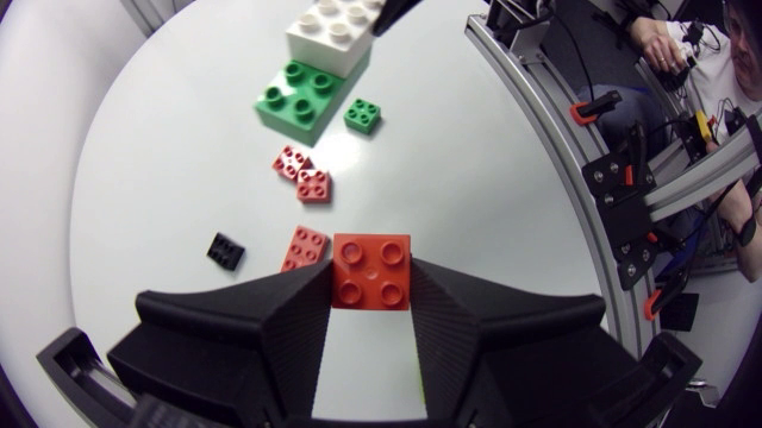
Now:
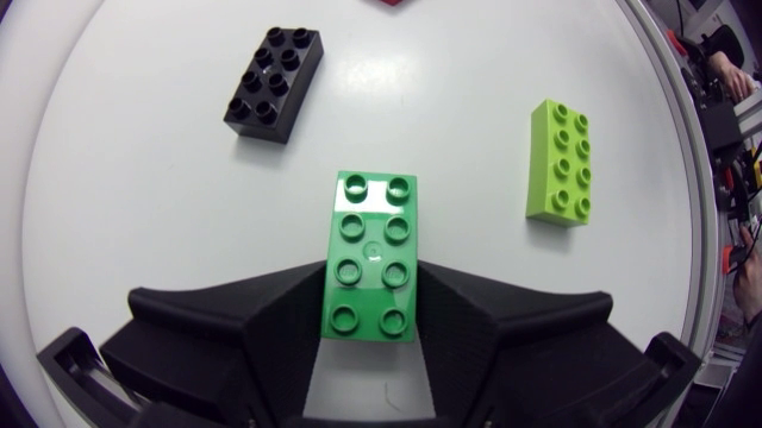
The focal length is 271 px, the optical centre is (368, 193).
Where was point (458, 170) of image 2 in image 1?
[377, 391]
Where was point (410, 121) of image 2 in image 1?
[346, 376]
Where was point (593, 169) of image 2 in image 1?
hidden
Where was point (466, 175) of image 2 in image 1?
[382, 391]
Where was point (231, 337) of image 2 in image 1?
on the gripper
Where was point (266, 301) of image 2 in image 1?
on the gripper
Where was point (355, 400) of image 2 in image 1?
out of view
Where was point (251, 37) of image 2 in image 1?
hidden
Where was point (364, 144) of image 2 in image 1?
[329, 392]
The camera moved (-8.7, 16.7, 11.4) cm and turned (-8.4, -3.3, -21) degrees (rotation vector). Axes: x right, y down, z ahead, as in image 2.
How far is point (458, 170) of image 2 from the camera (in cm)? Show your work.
Match in image 1: (377, 391)
Lens distortion: too large to triangulate
Estimated depth: about 12.8 cm
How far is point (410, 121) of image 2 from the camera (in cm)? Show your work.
Match in image 1: (346, 376)
Lens distortion: too large to triangulate
Estimated depth: about 13.4 cm
